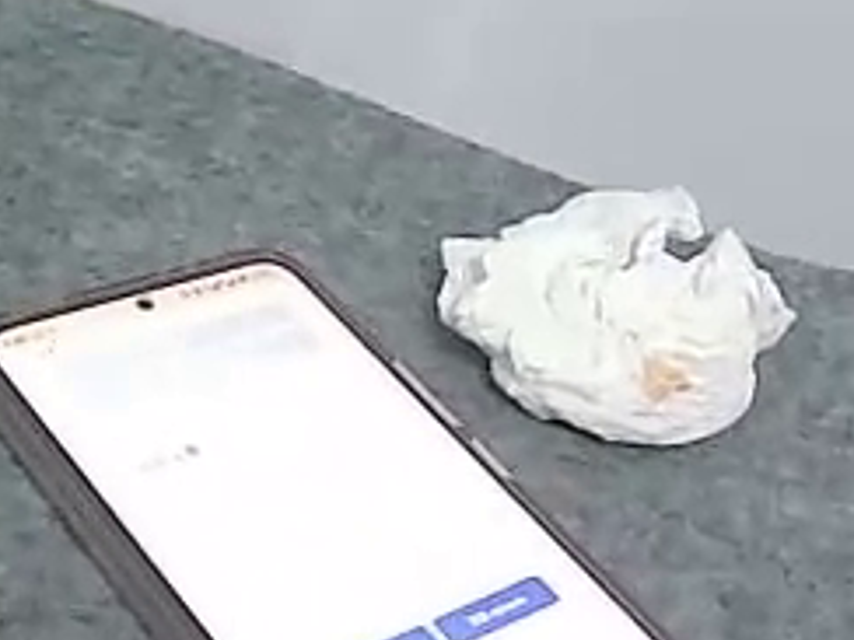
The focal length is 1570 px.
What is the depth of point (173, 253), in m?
0.322
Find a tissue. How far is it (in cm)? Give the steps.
Pixel: (617, 337)
Endpoints: (442, 316), (792, 316)
Size in pixels = 792 - 442 = 350 px
Physical size: about 7.5 cm
Distance = focal length * physical size / size in pixels = 1570 * 7.5 / 350 = 33.6 cm
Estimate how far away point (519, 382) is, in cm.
31.1
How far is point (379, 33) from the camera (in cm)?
44.0
